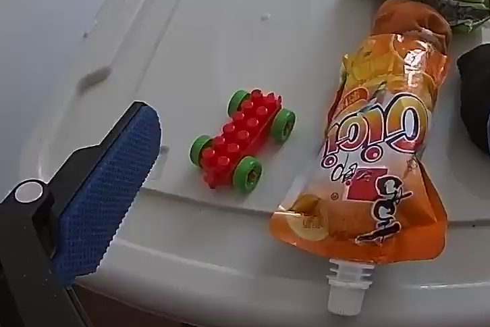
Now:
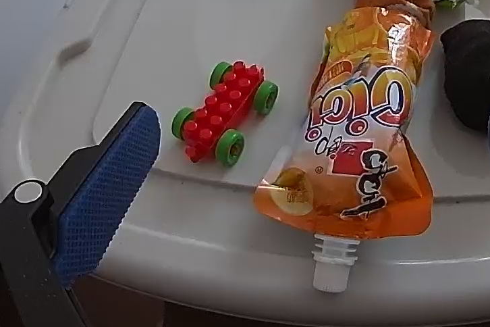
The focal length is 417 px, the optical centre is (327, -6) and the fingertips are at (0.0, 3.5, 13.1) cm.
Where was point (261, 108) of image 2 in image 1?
[278, 136]
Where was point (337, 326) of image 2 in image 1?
out of view
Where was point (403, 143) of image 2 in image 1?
[418, 169]
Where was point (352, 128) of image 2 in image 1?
[367, 154]
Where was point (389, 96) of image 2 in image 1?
[404, 122]
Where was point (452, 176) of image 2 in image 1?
[469, 200]
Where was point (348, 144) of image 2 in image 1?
[363, 171]
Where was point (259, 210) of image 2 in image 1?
[275, 235]
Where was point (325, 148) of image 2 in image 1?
[341, 174]
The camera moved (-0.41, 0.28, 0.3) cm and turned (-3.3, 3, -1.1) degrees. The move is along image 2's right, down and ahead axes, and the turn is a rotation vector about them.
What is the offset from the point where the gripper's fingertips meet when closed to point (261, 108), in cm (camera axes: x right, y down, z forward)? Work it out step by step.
Same point in image 1: (278, 136)
Lens distortion: small
Corrected for the turn = (278, 136) rotated by (3.3, -3, 1.1) degrees = (254, 109)
Disparity in x = 254 - 261 = -7 px, too small to triangulate
Estimated depth ≈ 23.2 cm
Right of the camera ≈ -3.8 cm
Down from the camera ≈ 6.6 cm
Offset = (right, down, depth) - fingertips = (-3.8, 6.6, 23.2) - (0.0, 3.5, 13.1) = (-3.8, 3.1, 10.1) cm
Between the fingers? no
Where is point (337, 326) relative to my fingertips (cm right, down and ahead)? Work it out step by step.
Same point in image 1: out of view, so can't triangulate
Estimated depth ≈ 15.6 cm
Right of the camera ≈ 0.5 cm
Down from the camera ≈ 16.3 cm
Offset = (right, down, depth) - fingertips = (0.5, 16.3, 15.6) - (0.0, 3.5, 13.1) = (0.5, 12.8, 2.5) cm
Between the fingers? no
